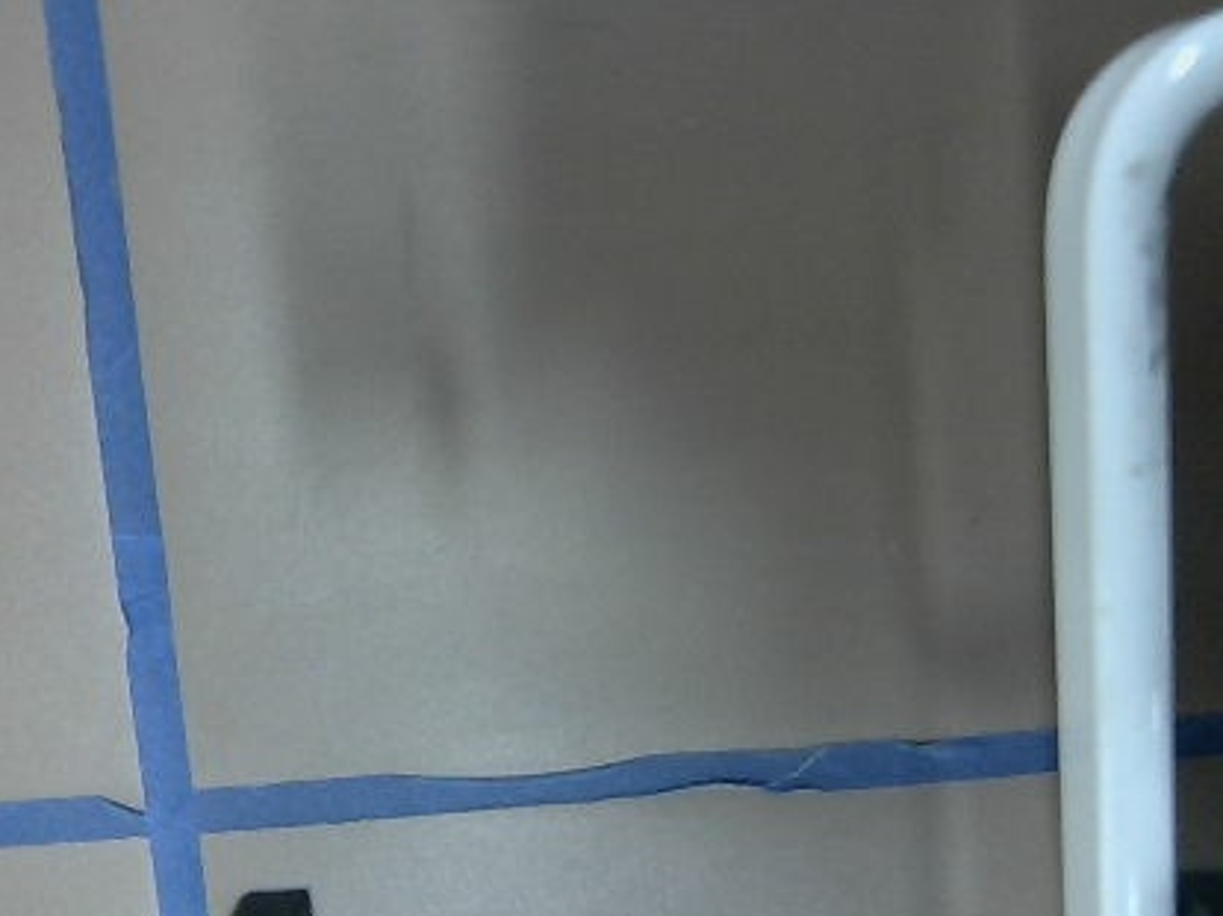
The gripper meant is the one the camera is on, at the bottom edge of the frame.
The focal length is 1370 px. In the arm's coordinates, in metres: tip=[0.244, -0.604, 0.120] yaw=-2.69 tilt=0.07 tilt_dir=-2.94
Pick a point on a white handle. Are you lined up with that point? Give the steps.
White handle: at (1124, 534)
Where the gripper would land: (643, 620)
Error right in the image: about 0.041 m
Error up in the image: about 0.047 m
Image right, in the arm's axes = (cos(yaw), sin(yaw)) = (cos(-2.69), sin(-2.69)) = (-0.900, -0.436)
Image up, in the arm's axes = (-sin(yaw), cos(yaw)) = (0.436, -0.900)
Move = error right * image right + error up * image up = 0.041 * (-0.900, -0.436) + 0.047 * (0.436, -0.900) = (-0.016, -0.060) m
Target = tip + move = (0.244, -0.604) + (-0.016, -0.060) = (0.228, -0.664) m
Length of the move = sqrt((-0.016)^2 + (-0.060)^2) = 0.062 m
Lined up (within 0.02 m)? 0.062 >= 0.02, so no
